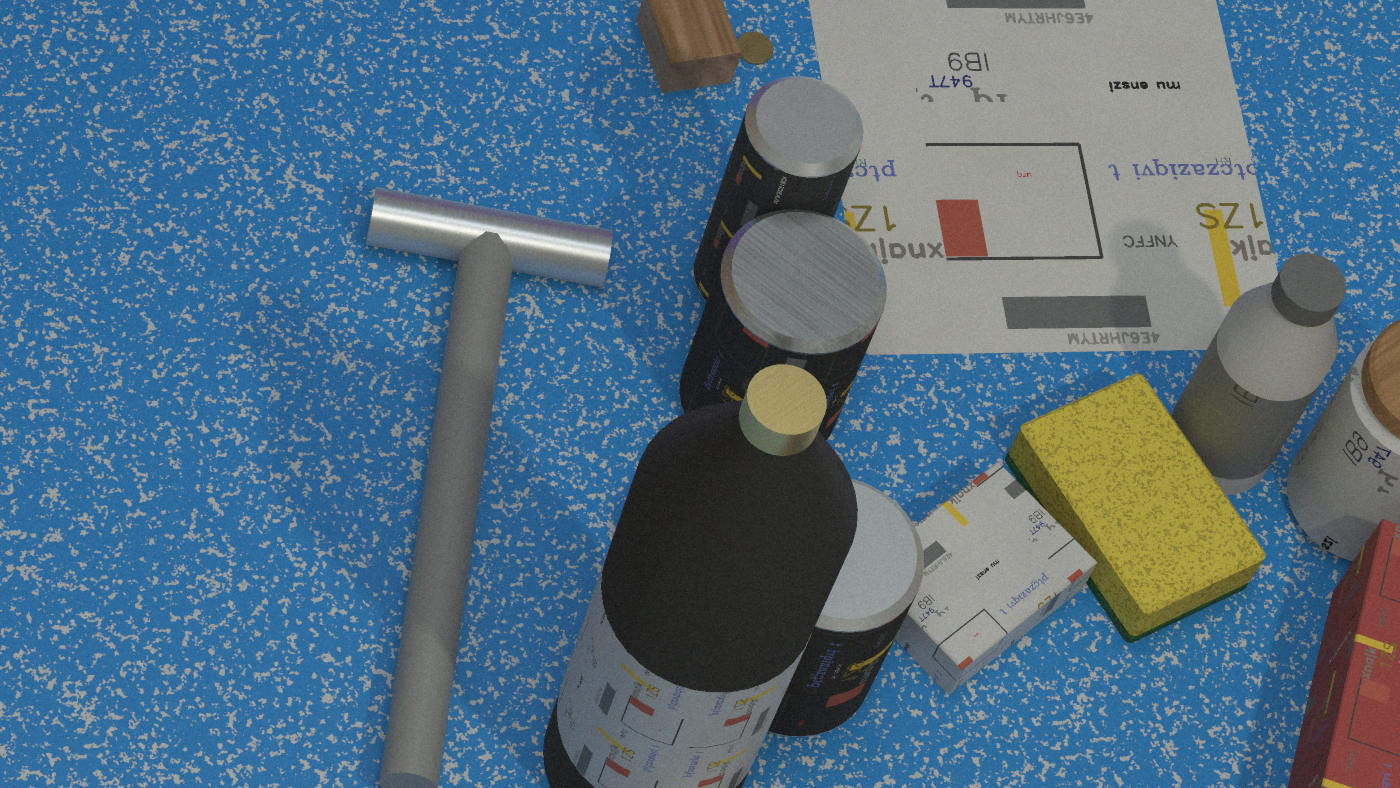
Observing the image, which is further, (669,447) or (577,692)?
(577,692)

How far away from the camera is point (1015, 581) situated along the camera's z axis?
1814 mm

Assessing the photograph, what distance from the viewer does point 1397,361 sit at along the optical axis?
5.899 feet

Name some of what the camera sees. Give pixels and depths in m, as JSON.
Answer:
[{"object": "block", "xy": [689, 42], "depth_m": 1.930}]

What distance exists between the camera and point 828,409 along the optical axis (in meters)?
1.816

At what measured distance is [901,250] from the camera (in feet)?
6.315

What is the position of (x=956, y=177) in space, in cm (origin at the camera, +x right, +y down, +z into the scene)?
(12.3, -10.4, 195.2)

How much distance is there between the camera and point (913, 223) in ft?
6.344

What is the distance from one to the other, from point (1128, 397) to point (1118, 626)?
0.353ft

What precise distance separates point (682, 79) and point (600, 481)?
220 mm

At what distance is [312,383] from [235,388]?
3.5 cm

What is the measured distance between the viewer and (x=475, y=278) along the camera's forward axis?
72.61 inches

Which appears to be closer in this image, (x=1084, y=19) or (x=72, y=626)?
(x=72, y=626)

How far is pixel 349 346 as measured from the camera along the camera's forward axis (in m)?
1.843

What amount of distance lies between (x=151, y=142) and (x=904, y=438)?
1.222 ft

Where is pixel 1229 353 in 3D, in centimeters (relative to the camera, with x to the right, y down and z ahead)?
(23.5, -1.8, 181.0)

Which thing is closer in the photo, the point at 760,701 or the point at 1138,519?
the point at 760,701

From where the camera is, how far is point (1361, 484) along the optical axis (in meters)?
1.827
